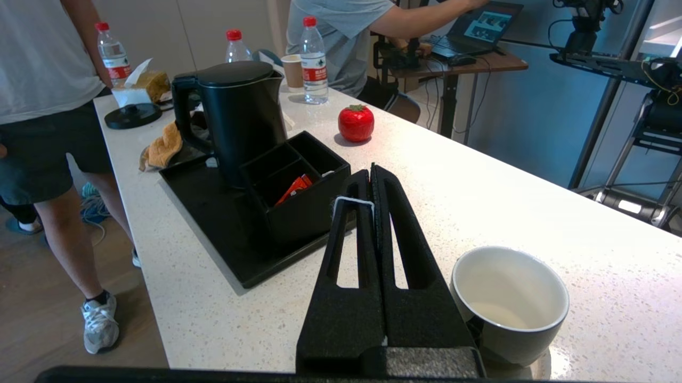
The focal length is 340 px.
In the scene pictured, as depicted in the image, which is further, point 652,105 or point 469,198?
point 652,105

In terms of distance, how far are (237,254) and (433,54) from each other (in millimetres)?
1283

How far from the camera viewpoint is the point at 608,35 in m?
1.26

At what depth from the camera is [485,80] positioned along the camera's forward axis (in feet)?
5.74

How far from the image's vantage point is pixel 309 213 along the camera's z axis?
1.477 ft

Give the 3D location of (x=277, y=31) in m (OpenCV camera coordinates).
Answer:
(-0.426, -1.065, 2.235)

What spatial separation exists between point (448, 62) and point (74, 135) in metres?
1.31

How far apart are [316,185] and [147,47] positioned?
191.1 centimetres

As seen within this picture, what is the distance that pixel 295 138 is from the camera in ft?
1.86

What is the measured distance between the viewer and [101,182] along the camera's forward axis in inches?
47.80

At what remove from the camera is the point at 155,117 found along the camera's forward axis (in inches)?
35.98

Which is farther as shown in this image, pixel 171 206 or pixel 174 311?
pixel 171 206

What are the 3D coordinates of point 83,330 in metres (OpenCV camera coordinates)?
(-1.077, 0.573, 1.410)

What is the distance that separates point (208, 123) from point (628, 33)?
4.984 ft

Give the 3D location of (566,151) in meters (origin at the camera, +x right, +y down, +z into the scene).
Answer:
(1.013, -0.190, 1.534)

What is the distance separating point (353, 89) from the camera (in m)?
1.42

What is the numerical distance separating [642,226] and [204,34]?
7.135ft

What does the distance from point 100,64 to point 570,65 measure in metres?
1.56

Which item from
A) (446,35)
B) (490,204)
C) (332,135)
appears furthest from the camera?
(446,35)

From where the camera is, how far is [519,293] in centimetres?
29.5

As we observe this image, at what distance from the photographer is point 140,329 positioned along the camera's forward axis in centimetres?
138.7

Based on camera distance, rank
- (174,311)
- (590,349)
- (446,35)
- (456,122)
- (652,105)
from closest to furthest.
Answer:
(590,349), (174,311), (652,105), (446,35), (456,122)
